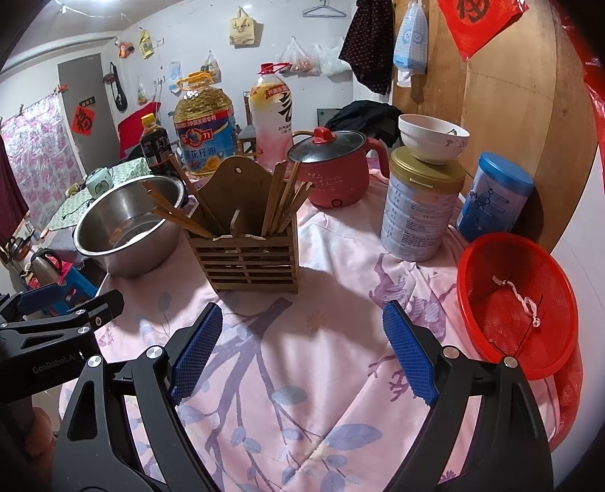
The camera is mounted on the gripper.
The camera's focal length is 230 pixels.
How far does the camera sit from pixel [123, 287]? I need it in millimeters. 362 millimeters
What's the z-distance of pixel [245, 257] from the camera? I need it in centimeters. 30.9 centimeters
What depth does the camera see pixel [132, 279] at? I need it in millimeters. 378 millimeters
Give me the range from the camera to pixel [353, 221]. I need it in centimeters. 47.3 centimeters
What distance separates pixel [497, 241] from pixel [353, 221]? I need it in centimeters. 29.3 centimeters
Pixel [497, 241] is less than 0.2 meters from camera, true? nope
